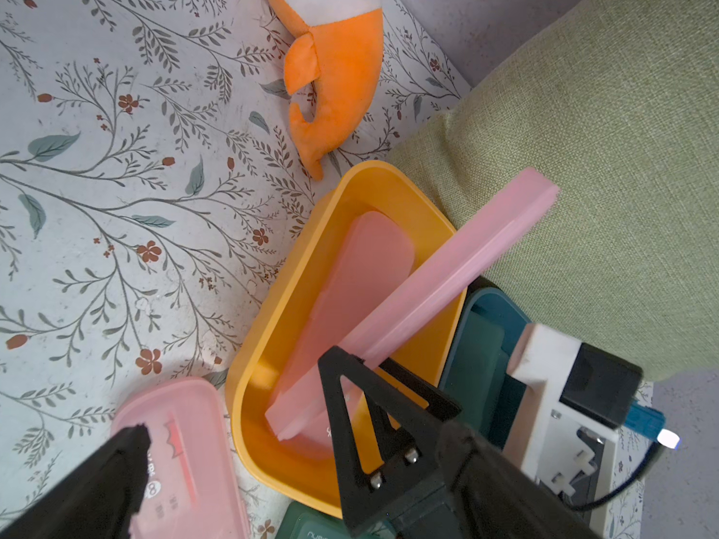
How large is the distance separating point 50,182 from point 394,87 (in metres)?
0.339

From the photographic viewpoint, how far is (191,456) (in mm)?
212

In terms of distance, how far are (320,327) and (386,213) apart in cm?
12.1

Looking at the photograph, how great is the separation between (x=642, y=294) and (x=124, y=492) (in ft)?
1.224

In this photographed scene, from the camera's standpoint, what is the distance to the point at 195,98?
239mm

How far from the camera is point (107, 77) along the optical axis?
202 mm

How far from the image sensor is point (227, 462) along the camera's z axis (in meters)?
0.228

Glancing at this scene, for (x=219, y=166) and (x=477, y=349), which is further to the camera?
(x=477, y=349)

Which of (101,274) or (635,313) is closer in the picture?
(101,274)

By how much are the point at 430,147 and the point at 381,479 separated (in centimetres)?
25.5

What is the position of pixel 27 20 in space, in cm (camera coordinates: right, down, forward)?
(-21.9, -15.6, 17.5)

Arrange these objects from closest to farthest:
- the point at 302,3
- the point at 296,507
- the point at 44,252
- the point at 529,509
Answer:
1. the point at 529,509
2. the point at 44,252
3. the point at 302,3
4. the point at 296,507

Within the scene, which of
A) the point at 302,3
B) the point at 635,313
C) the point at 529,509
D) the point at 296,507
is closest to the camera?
the point at 529,509

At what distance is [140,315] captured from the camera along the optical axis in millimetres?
210

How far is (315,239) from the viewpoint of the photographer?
0.766 ft

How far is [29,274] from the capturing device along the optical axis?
17.3 cm

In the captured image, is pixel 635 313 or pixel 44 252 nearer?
pixel 44 252

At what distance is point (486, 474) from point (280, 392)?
20.4cm

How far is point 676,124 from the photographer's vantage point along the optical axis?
0.736ft

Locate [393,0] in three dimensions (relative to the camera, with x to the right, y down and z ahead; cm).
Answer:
(3.7, -29.6, 38.4)

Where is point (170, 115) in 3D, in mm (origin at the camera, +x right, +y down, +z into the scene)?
(-147, -112, 227)

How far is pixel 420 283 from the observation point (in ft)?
0.626

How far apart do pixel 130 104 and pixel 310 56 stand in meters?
0.148
